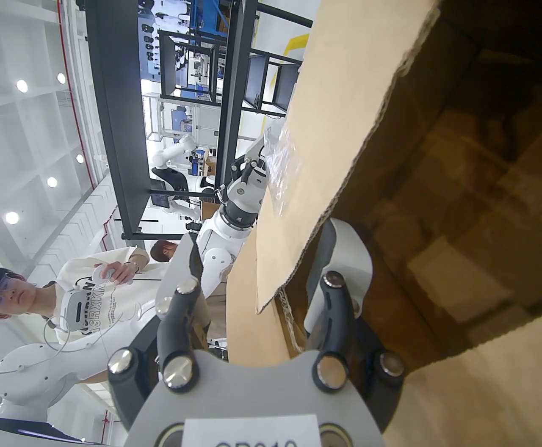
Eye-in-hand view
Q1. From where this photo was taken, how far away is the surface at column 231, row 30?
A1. ~64.7 centimeters

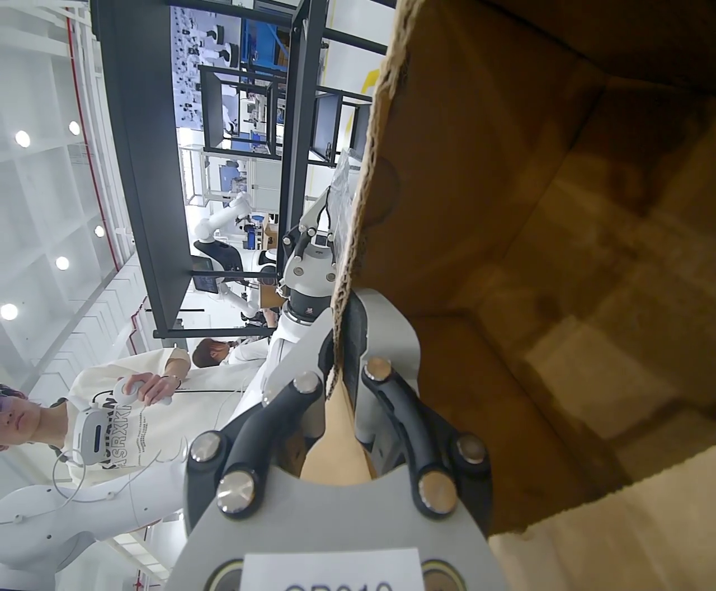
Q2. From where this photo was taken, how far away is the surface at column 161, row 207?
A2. ~61.8 centimeters

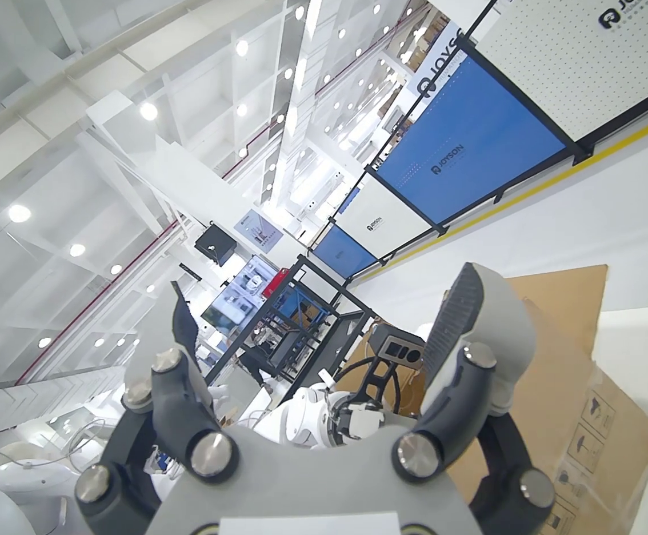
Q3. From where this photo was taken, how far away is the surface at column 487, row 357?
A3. ~7.3 centimeters

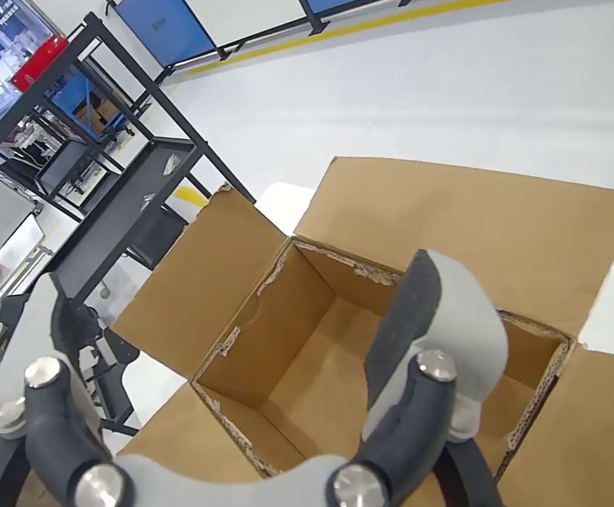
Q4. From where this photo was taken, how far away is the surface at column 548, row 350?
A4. ~30.5 centimeters

